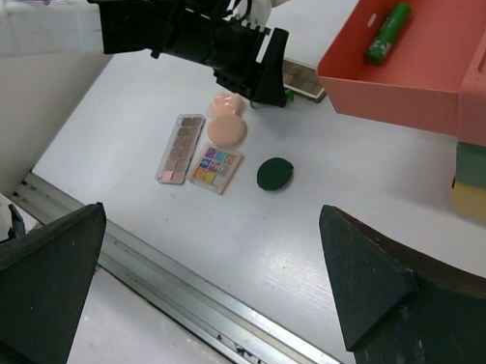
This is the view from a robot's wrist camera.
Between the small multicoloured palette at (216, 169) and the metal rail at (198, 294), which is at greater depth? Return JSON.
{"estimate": "small multicoloured palette"}
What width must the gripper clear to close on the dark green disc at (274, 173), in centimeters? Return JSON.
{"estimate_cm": 5.1}
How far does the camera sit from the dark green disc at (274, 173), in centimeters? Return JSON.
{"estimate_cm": 53.3}
